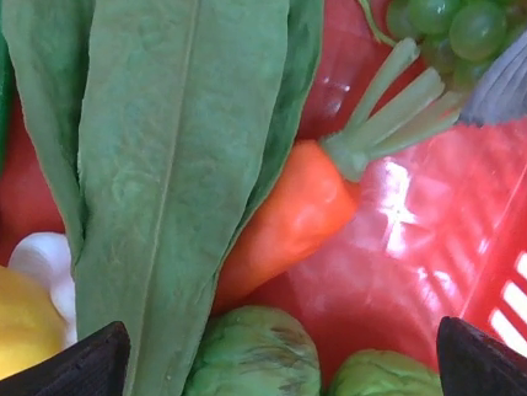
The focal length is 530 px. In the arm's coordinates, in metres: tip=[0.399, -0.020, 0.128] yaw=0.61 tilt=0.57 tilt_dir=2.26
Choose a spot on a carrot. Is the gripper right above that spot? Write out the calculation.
Carrot: at (308, 208)
Going straight down, the gripper lands at: (295, 259)
Offset right in the image: about 0.005 m
Offset up in the image: about 0.022 m
Image right, in the arm's axes = (cos(yaw), sin(yaw)) = (cos(0.61), sin(0.61)) = (0.820, 0.573)
Image up, in the arm's axes = (-sin(yaw), cos(yaw)) = (-0.573, 0.820)
Move = offset right * image right + offset up * image up = 0.005 * (0.820, 0.573) + 0.022 * (-0.573, 0.820) = (-0.009, 0.021) m
Goal = tip + move = (0.399, -0.020) + (-0.009, 0.021) = (0.390, 0.001) m
Length of the move = sqrt((-0.009)^2 + 0.021^2) = 0.023 m
Lined up (within 0.02 m)? 0.023 >= 0.02, so no
